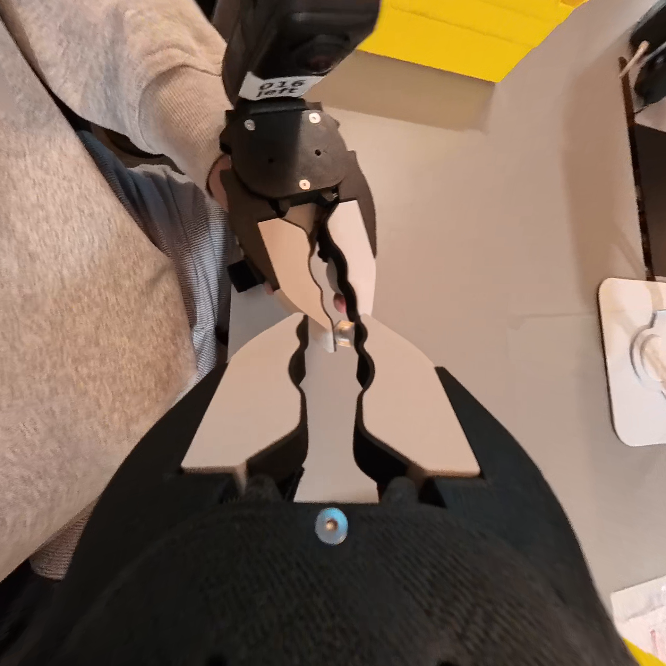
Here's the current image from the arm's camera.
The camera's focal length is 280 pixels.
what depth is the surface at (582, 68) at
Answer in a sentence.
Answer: The surface at (582, 68) is at a depth of 43.3 cm.
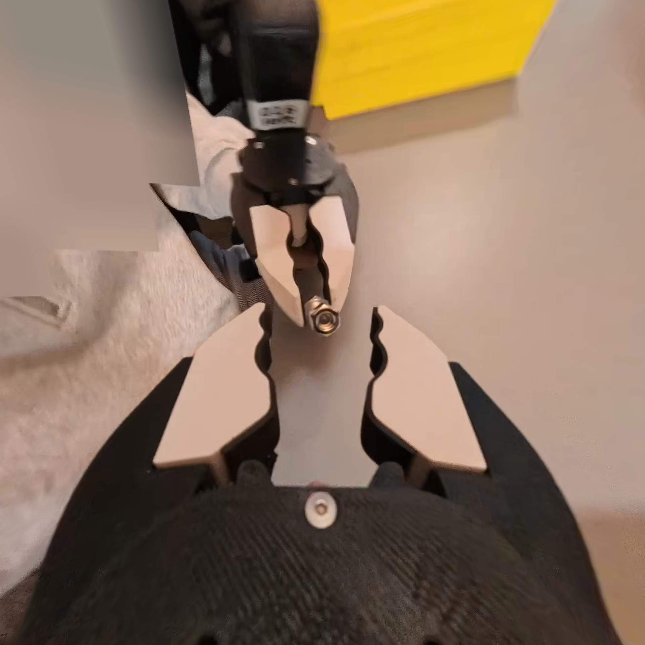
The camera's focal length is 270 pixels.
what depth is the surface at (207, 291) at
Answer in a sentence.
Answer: The surface at (207, 291) is at a depth of 31.6 cm.
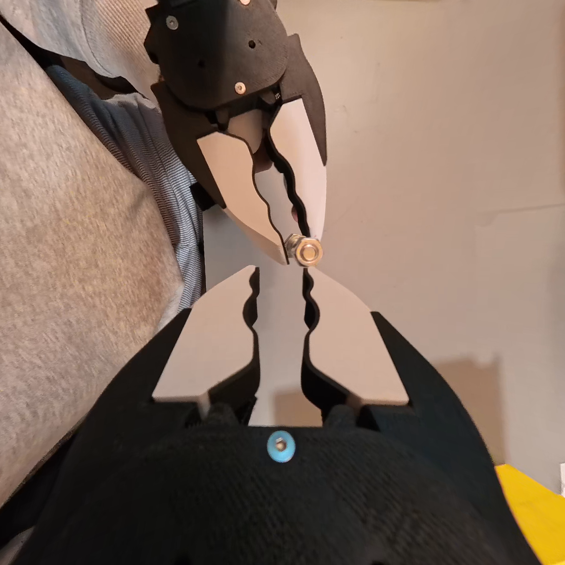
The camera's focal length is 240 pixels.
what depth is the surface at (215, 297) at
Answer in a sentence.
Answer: The surface at (215, 297) is at a depth of 10.1 cm.
